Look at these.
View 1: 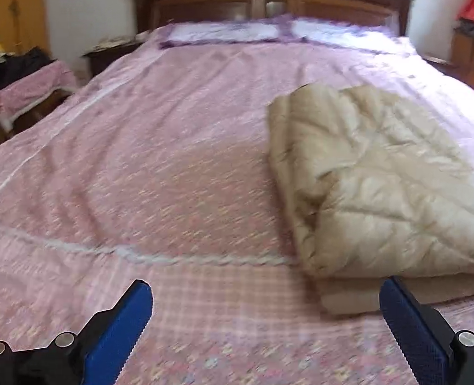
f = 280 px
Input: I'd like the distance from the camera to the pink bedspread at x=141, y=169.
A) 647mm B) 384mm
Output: B) 384mm
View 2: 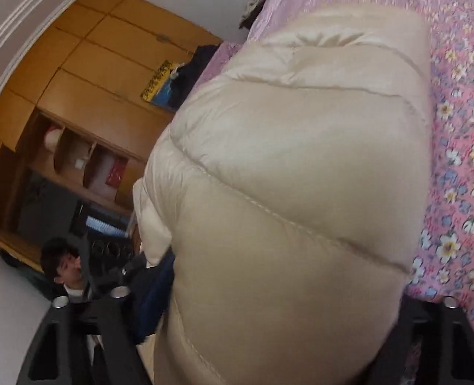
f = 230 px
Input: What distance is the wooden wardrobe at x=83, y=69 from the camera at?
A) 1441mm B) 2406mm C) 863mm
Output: A) 1441mm
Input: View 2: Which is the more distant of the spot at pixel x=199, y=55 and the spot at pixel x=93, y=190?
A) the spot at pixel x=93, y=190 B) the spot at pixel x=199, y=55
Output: A) the spot at pixel x=93, y=190
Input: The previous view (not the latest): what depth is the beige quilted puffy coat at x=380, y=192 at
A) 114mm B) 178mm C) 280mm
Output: B) 178mm
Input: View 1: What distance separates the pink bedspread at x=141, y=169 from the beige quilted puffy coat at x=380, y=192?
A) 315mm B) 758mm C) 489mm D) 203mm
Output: A) 315mm
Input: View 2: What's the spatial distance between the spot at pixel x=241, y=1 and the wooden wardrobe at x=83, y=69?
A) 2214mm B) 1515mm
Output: B) 1515mm
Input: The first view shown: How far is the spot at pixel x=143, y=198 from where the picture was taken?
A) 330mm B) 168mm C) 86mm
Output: A) 330mm
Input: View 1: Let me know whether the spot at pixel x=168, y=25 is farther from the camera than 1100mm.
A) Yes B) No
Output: A) Yes
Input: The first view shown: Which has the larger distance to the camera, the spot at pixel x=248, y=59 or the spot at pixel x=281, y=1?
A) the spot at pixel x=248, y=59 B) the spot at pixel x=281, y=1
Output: B) the spot at pixel x=281, y=1
